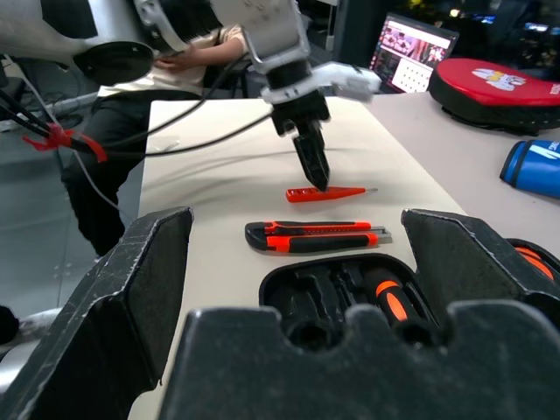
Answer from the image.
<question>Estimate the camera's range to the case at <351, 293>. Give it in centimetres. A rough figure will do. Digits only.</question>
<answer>30</answer>
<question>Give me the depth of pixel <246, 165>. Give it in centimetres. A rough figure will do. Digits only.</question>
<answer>47</answer>
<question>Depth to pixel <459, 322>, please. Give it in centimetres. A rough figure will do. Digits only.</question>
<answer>5</answer>
